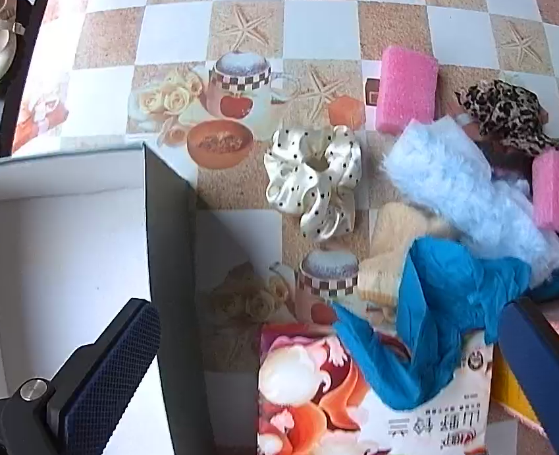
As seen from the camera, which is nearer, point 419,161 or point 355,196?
point 419,161

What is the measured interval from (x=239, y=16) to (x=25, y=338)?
346mm

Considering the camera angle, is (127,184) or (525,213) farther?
(127,184)

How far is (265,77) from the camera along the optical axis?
0.317 meters

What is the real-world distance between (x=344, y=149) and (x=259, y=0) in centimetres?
17.2

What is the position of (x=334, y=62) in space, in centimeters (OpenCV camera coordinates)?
(4.4, -13.7, 31.6)

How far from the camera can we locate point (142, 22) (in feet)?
1.066

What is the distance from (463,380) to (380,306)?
7.7cm

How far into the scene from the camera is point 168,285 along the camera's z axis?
239 mm

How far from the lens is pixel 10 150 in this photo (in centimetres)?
73.7

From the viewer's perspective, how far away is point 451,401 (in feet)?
0.741

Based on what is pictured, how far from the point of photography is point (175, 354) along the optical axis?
234mm

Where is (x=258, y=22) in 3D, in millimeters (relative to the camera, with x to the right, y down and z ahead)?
(-22, -177, 321)

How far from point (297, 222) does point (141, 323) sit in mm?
210

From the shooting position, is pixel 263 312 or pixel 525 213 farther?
pixel 263 312

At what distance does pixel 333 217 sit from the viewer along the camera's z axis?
0.277 meters

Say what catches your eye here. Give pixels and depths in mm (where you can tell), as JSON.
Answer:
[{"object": "pink sponge", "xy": [405, 88], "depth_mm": 290}, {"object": "white dotted scrunchie", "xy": [311, 177], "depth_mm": 250}, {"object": "printed packet", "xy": [372, 403]}, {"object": "open white box", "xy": [69, 257], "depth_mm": 308}, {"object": "leopard scrunchie", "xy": [505, 114], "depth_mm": 260}]

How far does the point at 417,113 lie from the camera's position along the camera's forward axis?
0.289m
